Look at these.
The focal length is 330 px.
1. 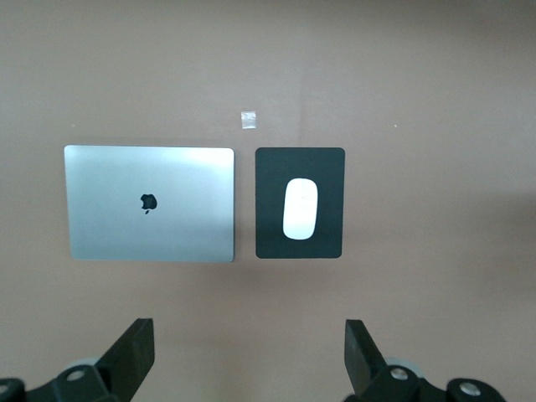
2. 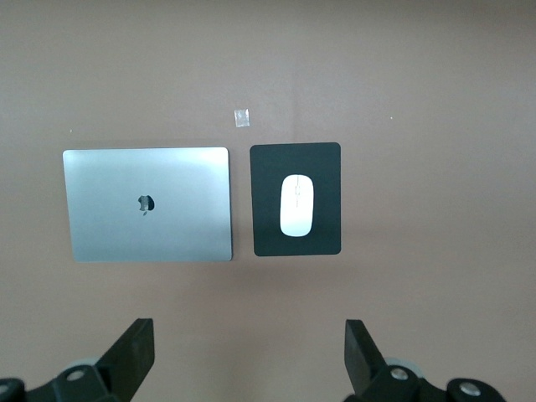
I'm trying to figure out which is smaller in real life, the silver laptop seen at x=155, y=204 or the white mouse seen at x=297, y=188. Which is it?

The white mouse

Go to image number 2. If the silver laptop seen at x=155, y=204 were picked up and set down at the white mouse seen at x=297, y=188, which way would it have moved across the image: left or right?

Right

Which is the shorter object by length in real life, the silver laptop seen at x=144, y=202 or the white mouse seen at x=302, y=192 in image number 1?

The white mouse

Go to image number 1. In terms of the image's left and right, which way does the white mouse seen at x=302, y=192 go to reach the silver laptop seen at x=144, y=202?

Left

